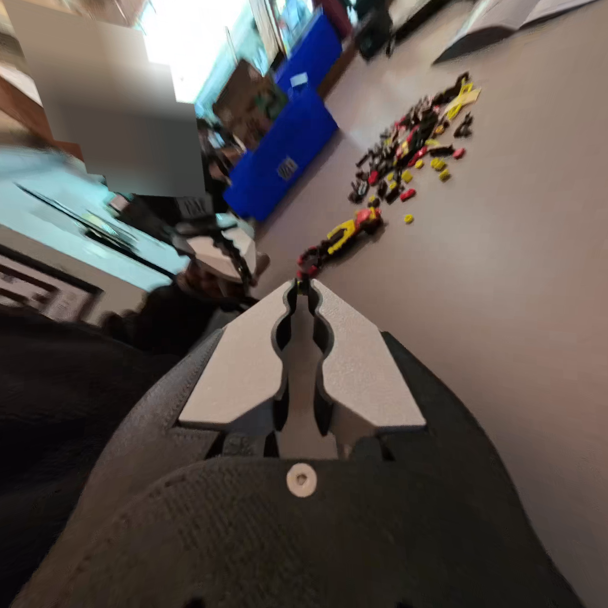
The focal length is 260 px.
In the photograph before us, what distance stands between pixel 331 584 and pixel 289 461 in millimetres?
19

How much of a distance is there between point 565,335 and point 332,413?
13.0 cm

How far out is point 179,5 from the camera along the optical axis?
14.620 ft

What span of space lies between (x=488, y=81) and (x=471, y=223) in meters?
0.176

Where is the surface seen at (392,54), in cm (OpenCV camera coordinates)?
(17.1, -48.1, 49.2)

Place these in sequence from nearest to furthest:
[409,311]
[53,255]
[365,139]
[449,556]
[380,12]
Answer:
[449,556] → [409,311] → [365,139] → [380,12] → [53,255]

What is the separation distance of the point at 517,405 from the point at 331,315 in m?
0.106

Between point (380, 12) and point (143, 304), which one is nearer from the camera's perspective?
point (143, 304)

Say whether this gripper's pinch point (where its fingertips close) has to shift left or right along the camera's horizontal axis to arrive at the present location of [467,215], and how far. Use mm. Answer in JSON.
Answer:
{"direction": "right", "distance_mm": 126}

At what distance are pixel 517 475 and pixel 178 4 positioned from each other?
7209 mm

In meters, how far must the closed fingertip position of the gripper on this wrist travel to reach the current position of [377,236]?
0.148

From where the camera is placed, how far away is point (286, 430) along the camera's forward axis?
23.2cm

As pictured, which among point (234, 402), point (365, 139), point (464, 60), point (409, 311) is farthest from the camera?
point (365, 139)

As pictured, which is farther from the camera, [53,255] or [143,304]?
[53,255]

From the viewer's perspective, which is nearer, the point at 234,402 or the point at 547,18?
the point at 234,402

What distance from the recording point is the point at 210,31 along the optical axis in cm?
466.4

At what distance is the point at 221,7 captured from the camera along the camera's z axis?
14.765ft

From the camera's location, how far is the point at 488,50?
272 mm

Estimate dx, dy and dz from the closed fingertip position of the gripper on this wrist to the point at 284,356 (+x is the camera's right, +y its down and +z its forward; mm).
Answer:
(-23, 74, 138)

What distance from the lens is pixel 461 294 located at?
171 millimetres

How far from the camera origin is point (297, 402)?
23.8cm

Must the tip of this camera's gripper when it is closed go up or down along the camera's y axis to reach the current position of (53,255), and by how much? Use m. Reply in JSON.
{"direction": "up", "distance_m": 0.633}

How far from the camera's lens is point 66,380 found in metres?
0.260

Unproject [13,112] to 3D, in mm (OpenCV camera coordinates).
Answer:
(-1615, -1065, 1417)

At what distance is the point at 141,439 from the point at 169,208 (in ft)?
1.041

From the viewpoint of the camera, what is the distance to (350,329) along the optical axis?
0.313ft

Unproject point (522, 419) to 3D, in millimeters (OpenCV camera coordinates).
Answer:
(104, 55, 121)
